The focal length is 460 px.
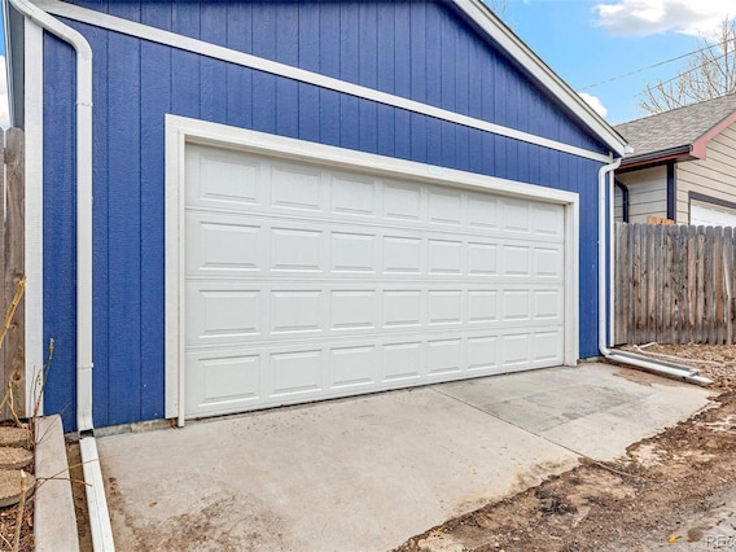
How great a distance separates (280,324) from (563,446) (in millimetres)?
2318

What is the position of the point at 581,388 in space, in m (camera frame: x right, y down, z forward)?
(2.21, 1.16, 4.72)

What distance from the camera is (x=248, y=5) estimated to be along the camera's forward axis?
3657 mm

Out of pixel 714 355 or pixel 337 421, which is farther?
pixel 714 355

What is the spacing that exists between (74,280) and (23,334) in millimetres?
420

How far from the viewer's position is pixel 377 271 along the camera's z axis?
4.32m

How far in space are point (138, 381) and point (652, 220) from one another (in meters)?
7.52

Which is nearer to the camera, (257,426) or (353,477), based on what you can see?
(353,477)

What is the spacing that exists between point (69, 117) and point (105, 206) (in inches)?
23.3

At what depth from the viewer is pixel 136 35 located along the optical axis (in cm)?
322

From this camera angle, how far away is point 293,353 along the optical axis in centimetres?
387

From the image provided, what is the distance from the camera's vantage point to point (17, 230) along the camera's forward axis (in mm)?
2826

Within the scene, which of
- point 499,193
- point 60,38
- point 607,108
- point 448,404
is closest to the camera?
point 60,38

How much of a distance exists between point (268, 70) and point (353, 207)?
4.34 feet

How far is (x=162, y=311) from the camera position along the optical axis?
10.7ft

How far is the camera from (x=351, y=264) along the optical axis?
4.18m

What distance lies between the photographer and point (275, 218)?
3802 mm

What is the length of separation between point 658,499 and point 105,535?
9.18 ft

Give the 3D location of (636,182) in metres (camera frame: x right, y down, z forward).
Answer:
(4.97, -1.74, 8.43)

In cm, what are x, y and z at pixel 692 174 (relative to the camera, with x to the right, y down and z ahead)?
(584, -183, 818)

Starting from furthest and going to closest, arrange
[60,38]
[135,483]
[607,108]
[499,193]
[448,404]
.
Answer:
[607,108], [499,193], [448,404], [60,38], [135,483]

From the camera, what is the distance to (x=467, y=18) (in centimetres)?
491

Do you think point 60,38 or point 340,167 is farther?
point 340,167
